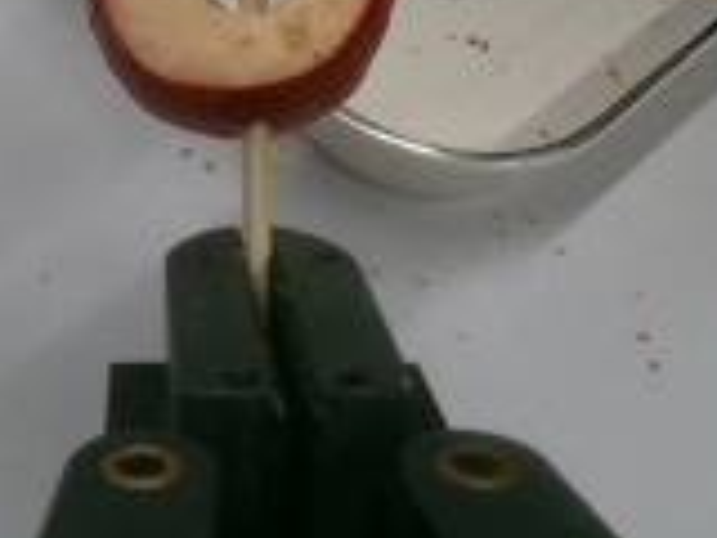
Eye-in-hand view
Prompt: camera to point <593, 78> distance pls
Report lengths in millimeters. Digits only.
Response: 184

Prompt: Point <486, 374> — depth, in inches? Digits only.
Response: 5.9

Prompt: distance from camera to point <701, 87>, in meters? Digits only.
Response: 0.192

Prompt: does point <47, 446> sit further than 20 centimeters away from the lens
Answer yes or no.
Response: no

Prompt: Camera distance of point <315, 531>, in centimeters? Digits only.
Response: 7.5

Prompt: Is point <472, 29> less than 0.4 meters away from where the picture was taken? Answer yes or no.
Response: yes

